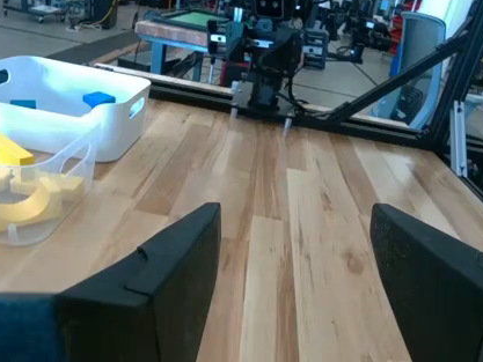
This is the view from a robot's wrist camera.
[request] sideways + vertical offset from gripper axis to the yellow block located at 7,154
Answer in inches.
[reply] You'd move 10.8 in to the left and 2.7 in down.
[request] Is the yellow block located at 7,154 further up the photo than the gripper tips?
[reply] Yes.
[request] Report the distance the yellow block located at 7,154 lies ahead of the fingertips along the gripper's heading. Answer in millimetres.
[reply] Estimated 256 mm.
